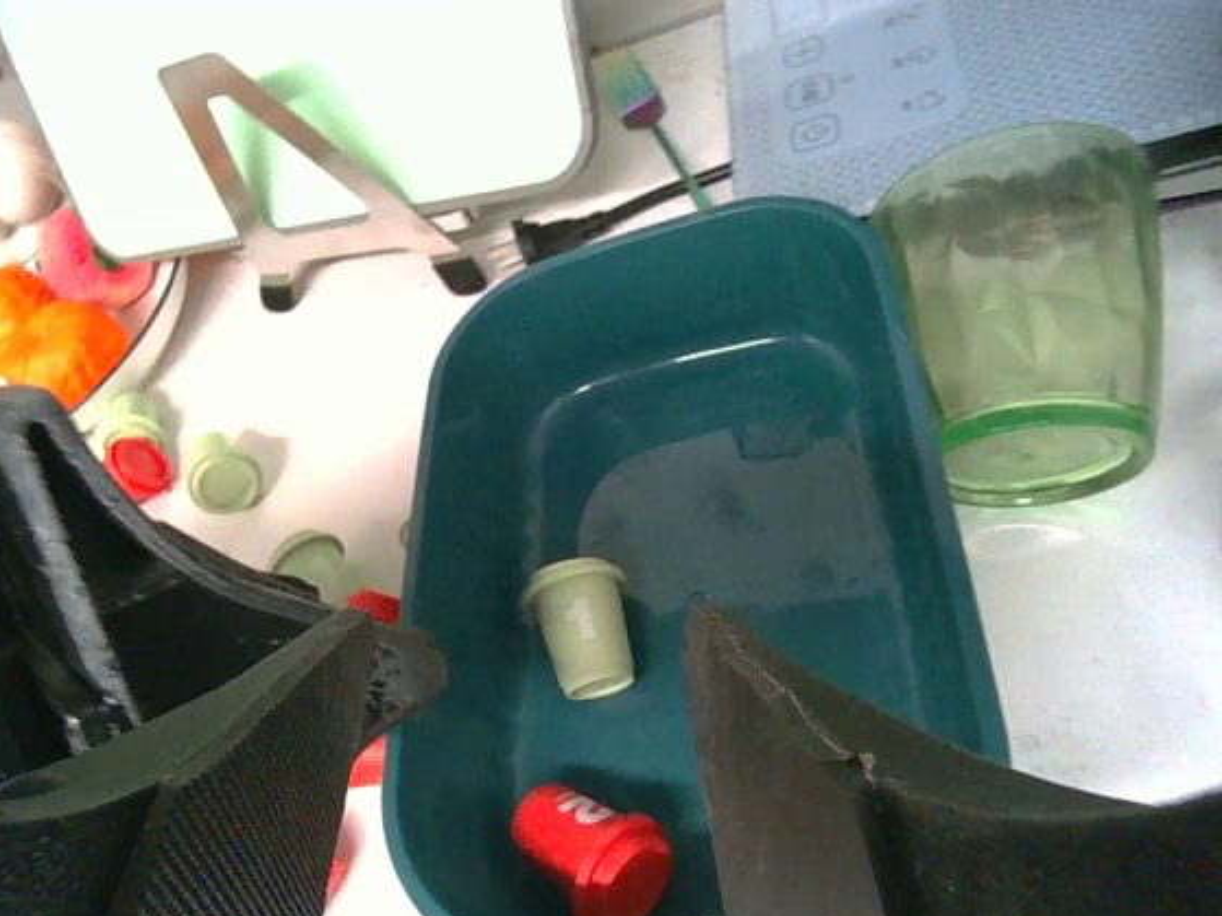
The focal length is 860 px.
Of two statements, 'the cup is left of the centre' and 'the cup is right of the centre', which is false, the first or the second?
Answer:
the first
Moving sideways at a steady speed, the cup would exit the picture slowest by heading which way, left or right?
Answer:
left
